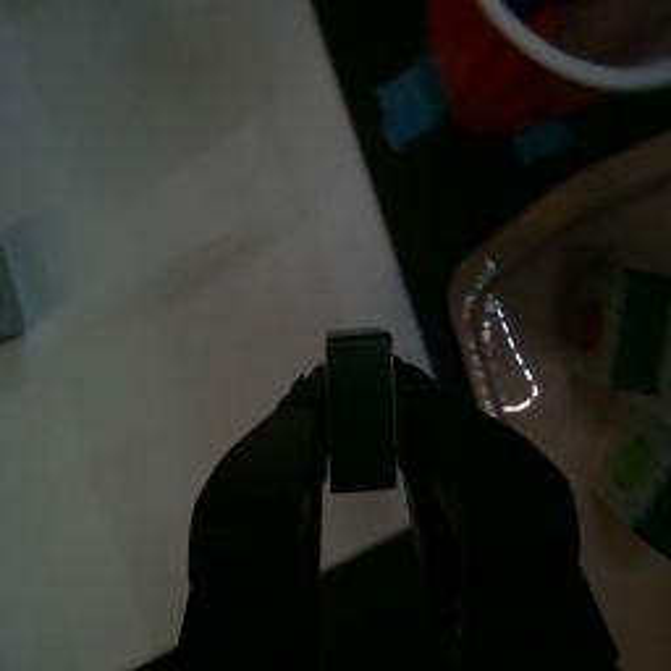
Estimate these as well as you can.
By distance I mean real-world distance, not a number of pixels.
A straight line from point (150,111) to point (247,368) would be eleven centimetres long.
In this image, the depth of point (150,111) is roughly twenty centimetres.
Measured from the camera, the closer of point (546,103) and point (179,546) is point (546,103).
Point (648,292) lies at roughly sixteen centimetres from the camera.
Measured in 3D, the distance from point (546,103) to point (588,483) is fifteen centimetres.
